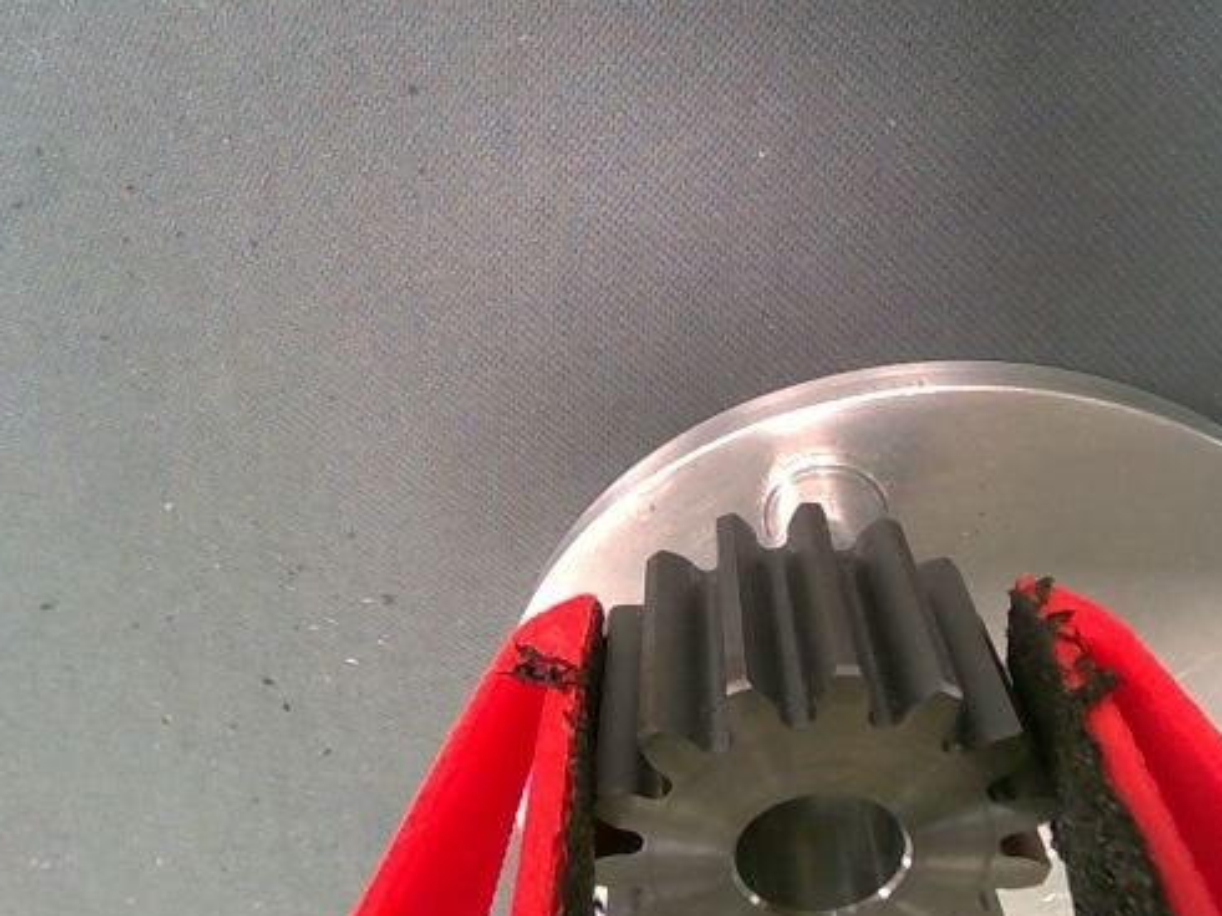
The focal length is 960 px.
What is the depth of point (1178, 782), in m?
0.070
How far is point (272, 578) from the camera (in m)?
0.141
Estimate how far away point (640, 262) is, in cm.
12.1
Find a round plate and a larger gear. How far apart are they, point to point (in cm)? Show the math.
Round plate: pixel (1078, 479), depth ~ 12.1 cm
Larger gear: pixel (820, 797), depth ~ 8.2 cm
Difference in the image plane ~ 4.3 cm
Depth difference = 12.1 - 8.2 = 3.9 cm
Straight-line distance = sqrt(difference in the image plane**2 + depth difference**2) = sqrt(4.3**2 + 3.9**2) = 5.8 cm
